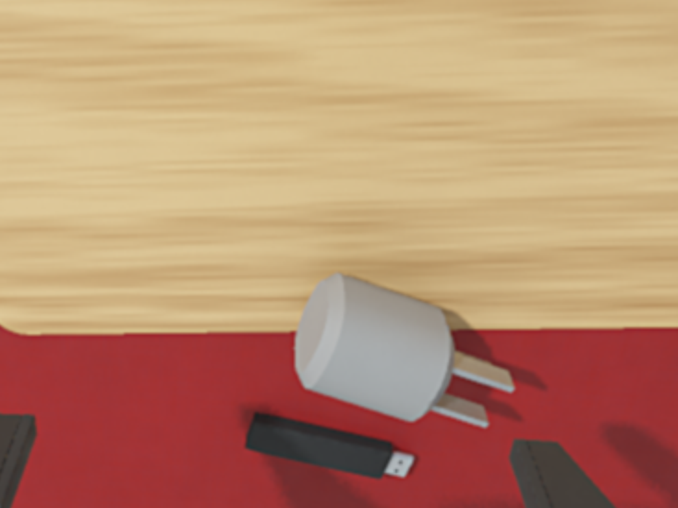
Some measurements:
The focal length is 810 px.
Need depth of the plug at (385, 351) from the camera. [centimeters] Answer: about 19.3 centimetres
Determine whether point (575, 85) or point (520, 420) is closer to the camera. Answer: point (575, 85)
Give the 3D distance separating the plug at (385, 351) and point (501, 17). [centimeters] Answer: about 7.9 centimetres
